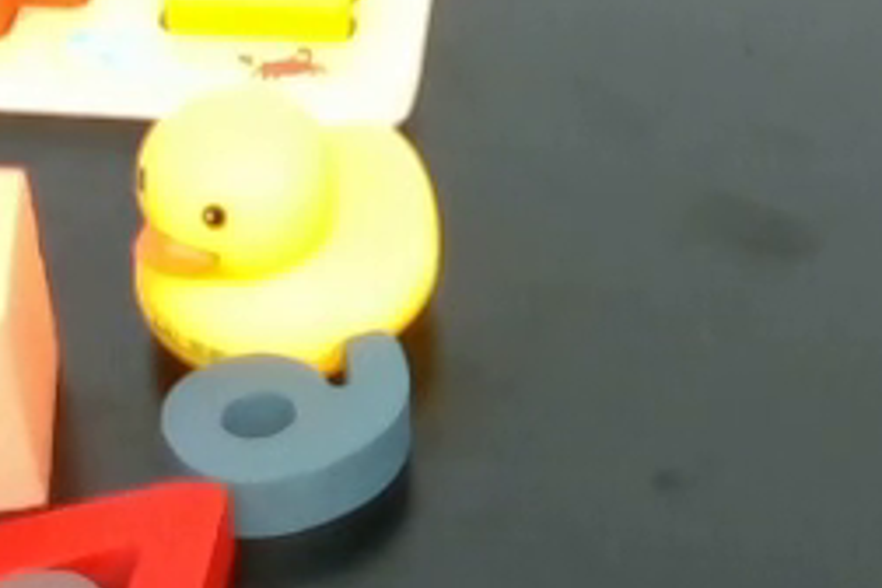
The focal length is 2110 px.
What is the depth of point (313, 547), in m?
0.279
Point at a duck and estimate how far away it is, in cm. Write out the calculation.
Pixel: (278, 229)
Endpoints: (145, 221), (438, 236)
Span in the image = sqrt((438 - 145)**2 + (236 - 221)**2) = 293 px
Actual span ~ 4.1 cm
Depth = focal length * actual span / span in the image = 2110 * 4.1 / 293 = 29.5 cm
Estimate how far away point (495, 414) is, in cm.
29.9
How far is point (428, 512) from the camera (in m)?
0.285
